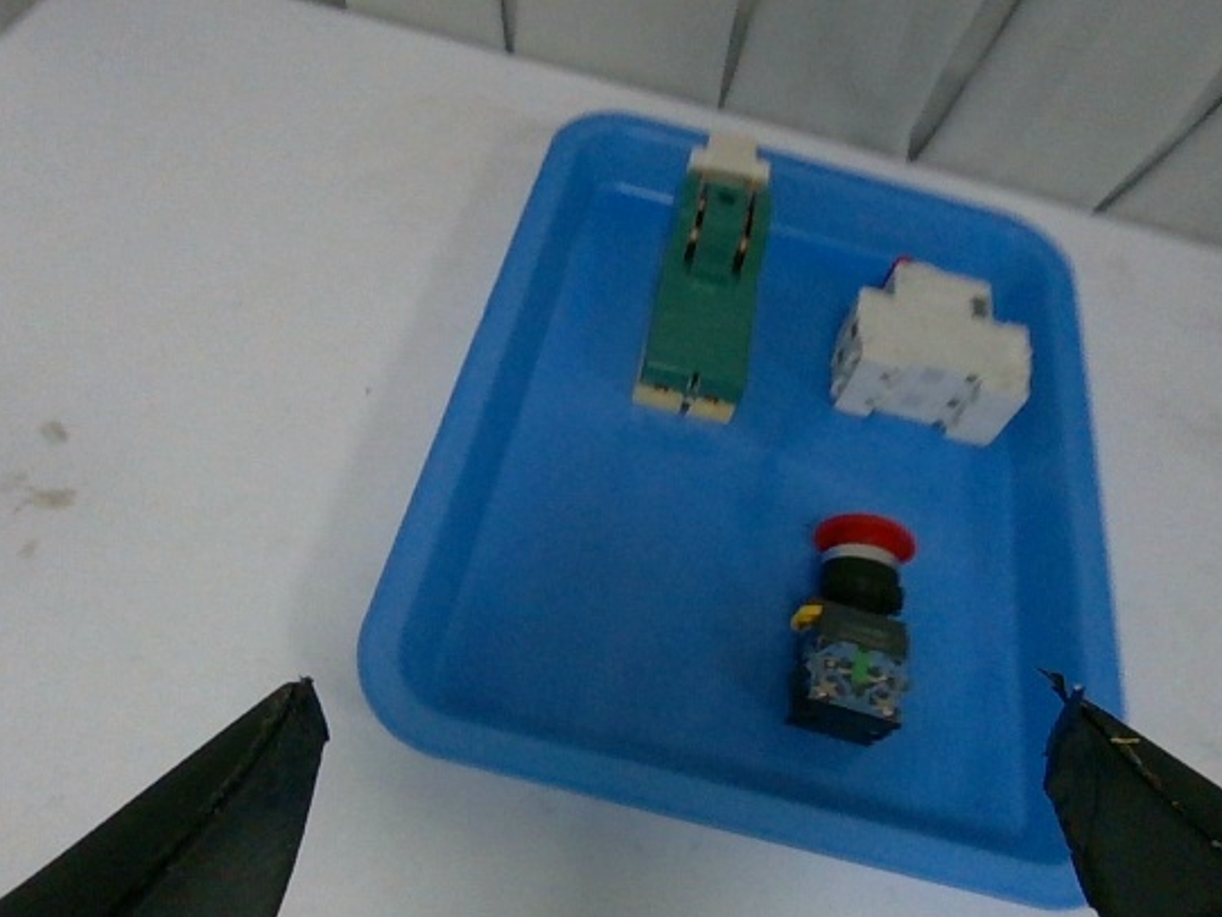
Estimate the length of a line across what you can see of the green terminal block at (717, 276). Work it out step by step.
True span ≈ 4.1 cm
Edges: (662, 264), (755, 285)
Span in pixels = √((755 - 662)² + (285 - 264)²) = 95 px
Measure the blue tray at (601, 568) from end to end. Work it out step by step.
True span ≈ 25.4 cm
Edges: (445, 413), (1104, 580)
Span in pixels = √((1104 - 445)² + (580 - 413)²) = 680 px
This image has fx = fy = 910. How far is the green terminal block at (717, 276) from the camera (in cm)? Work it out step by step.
Distance = focal length × true span / span in pixels = 910 × 4.1 / 95 = 39.3 cm
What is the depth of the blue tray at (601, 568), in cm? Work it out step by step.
Distance = focal length × true span / span in pixels = 910 × 25.4 / 680 = 34.0 cm
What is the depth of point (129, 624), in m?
0.312
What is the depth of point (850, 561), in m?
0.323
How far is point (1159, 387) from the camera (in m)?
0.437
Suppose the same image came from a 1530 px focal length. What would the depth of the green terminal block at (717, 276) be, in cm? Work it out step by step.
Distance = focal length × true span / span in pixels = 1530 × 4.1 / 95 = 66.0 cm
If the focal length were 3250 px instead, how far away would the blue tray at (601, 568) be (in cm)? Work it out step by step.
Distance = focal length × true span / span in pixels = 3250 × 25.4 / 680 = 121.4 cm
